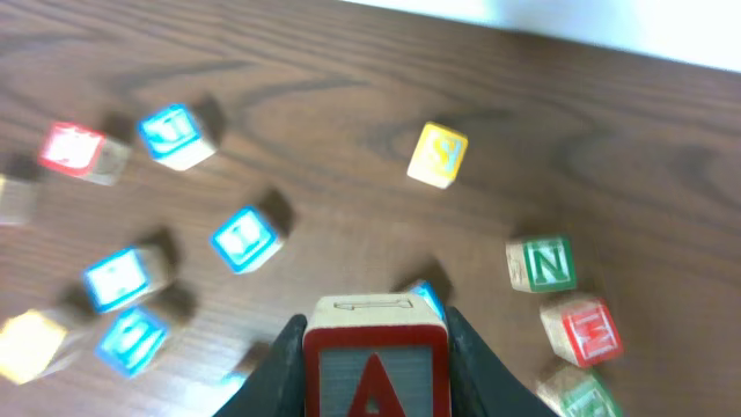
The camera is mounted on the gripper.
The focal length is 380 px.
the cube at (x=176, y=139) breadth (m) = 0.037
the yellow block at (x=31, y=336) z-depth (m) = 0.230
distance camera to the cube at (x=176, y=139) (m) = 0.246
